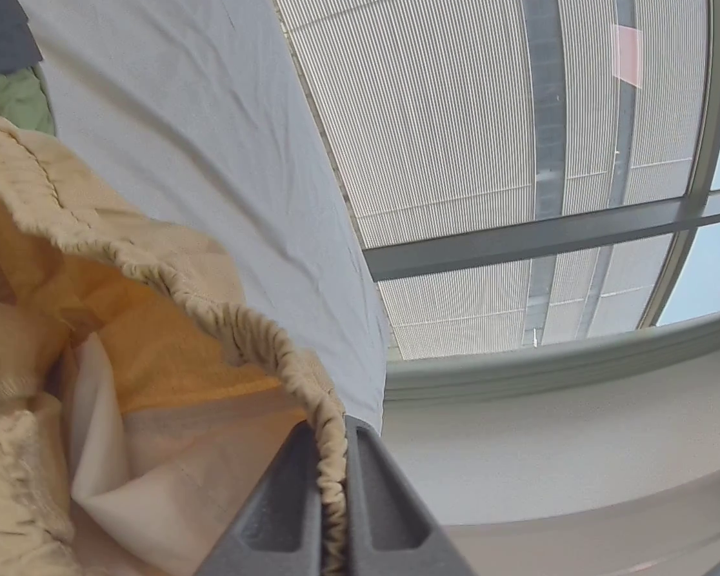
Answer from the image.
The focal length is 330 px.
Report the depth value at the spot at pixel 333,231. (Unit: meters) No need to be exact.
1.05 m
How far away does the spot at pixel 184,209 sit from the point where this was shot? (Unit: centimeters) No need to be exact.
40 cm
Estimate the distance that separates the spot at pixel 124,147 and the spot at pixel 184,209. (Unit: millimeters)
115 mm
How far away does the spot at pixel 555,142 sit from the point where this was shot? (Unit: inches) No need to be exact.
46 in
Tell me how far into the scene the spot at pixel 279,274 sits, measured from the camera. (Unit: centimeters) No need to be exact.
65 cm
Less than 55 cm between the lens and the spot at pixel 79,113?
yes
